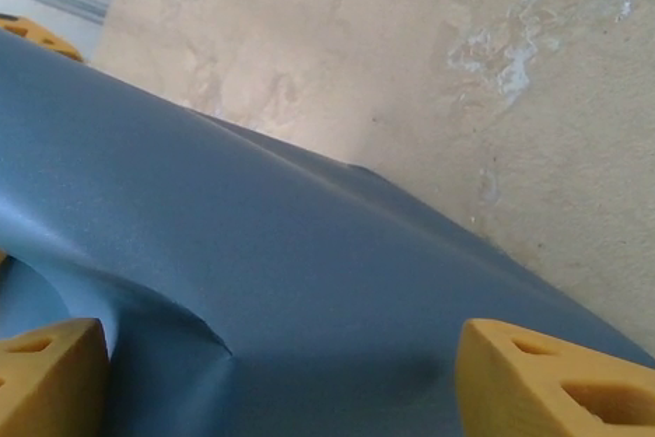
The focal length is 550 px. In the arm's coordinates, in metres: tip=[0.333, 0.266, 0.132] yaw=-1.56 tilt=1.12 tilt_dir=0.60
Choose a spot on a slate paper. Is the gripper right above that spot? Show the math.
Slate paper: at (298, 234)
Going straight down, the gripper lands at: (284, 345)
Gap right in the picture ≈ 0.005 m
Gap up in the picture ≈ 0.018 m
Picture right, in the arm's axes = (cos(yaw), sin(yaw)) = (cos(-1.56), sin(-1.56)) = (0.011, -1.000)
Picture up, in the arm's axes = (-sin(yaw), cos(yaw)) = (1.000, 0.011)
Move = gap right · picture right + gap up · picture up = 0.005 · (0.011, -1.000) + 0.018 · (1.000, 0.011) = (0.018, -0.005) m
Goal = tip + move = (0.333, 0.266) + (0.018, -0.005) = (0.351, 0.261) m
Distance to move = √(0.018² + (-0.005)²) = 0.019 m
Lined up (within 0.02 m)? 0.019 < 0.02, so yes
